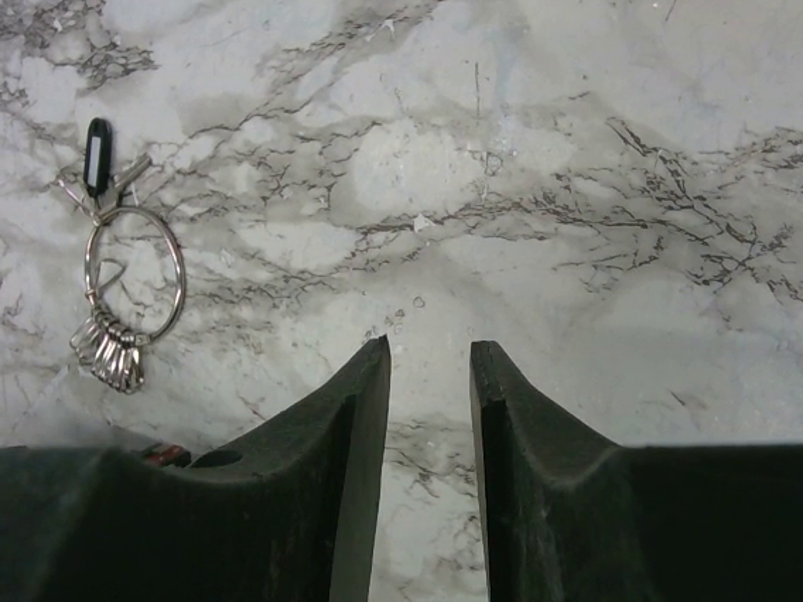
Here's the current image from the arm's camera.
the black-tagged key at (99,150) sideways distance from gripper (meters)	0.204 to the left
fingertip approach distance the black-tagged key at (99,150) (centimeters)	19.3
